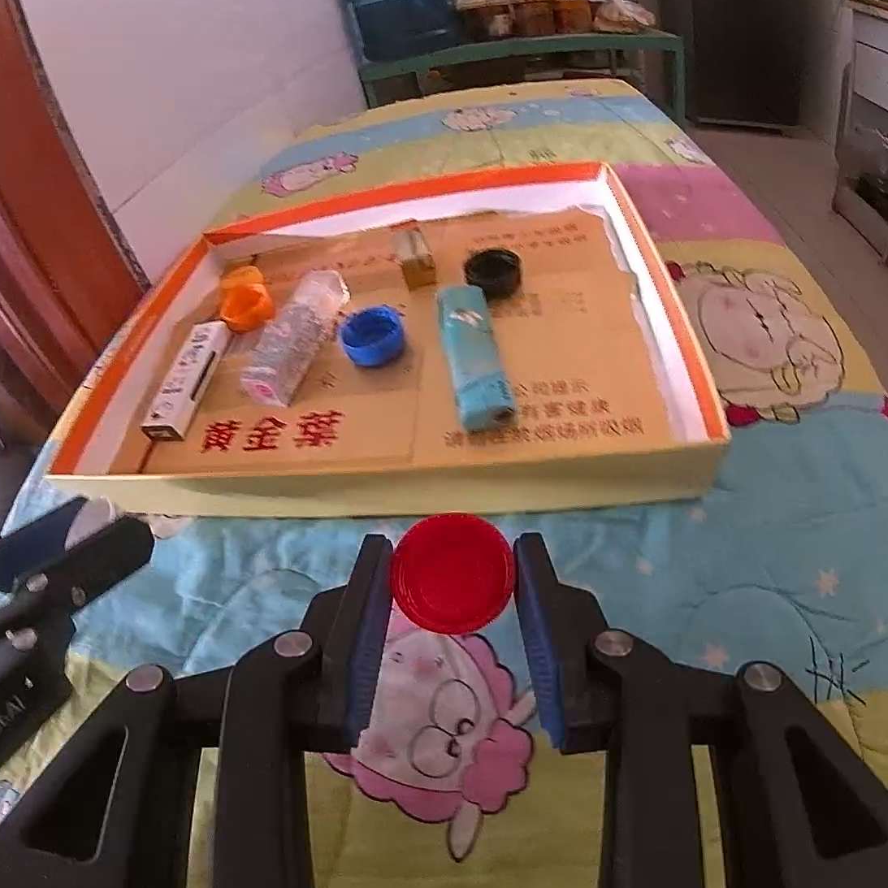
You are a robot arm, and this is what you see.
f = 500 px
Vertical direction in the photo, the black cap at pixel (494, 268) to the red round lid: down.
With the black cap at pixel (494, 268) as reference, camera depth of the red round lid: closer.
